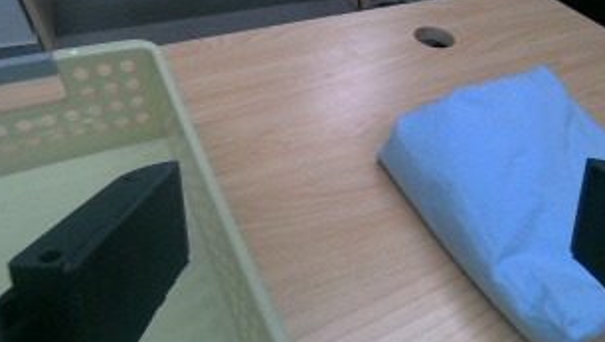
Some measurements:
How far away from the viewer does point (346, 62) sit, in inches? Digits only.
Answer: 17.7
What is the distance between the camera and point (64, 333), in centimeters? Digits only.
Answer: 6.1
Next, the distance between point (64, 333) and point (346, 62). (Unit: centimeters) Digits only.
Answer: 42.0
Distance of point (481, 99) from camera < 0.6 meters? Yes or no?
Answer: yes
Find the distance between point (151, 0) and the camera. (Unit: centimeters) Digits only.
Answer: 173.6
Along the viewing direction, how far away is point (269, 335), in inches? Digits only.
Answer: 6.8
